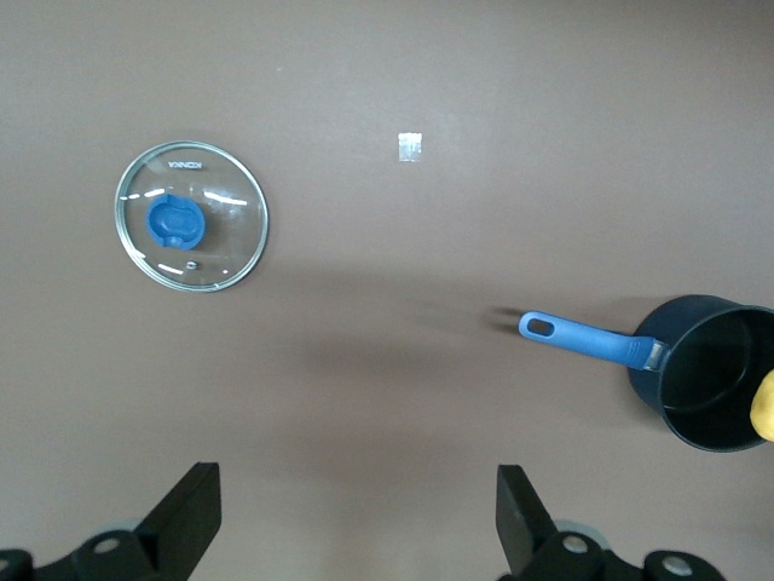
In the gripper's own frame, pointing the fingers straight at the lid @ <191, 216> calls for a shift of 0.198 m to the left and 0.117 m up.
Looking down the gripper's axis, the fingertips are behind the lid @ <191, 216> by 0.335 m.
